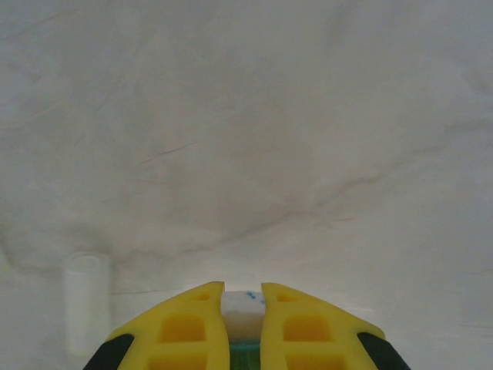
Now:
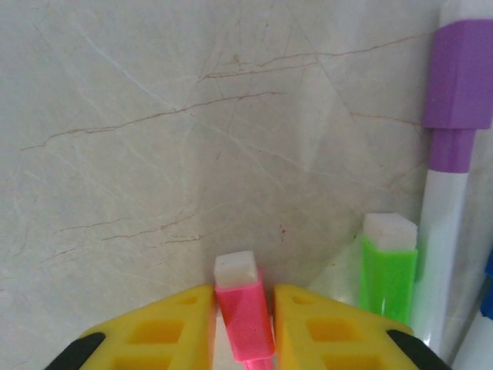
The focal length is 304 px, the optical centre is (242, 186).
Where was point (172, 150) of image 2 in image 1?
out of view
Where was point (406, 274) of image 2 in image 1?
out of view
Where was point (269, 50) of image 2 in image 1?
out of view
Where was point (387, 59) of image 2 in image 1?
out of view
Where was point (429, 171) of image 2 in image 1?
out of view
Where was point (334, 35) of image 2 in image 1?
out of view
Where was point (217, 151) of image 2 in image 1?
out of view
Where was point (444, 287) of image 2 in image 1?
out of view
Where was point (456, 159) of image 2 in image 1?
out of view
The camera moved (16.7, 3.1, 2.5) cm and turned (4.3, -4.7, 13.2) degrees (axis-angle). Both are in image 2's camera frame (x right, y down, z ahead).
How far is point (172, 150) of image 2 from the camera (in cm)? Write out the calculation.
In image 1: out of view, so can't triangulate
Depth ≈ 8.4 cm
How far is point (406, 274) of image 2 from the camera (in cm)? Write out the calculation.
In image 1: out of view, so can't triangulate
Depth ≈ 7.8 cm
